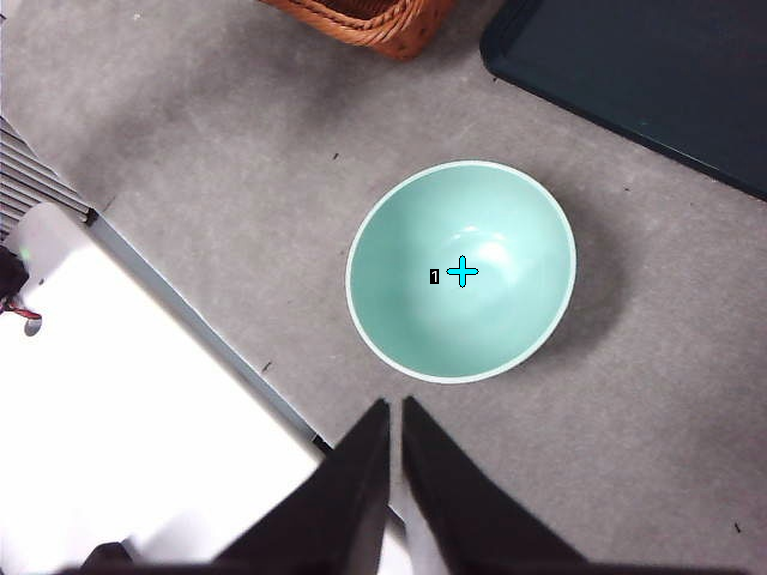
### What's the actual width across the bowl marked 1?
~11.9 centimetres

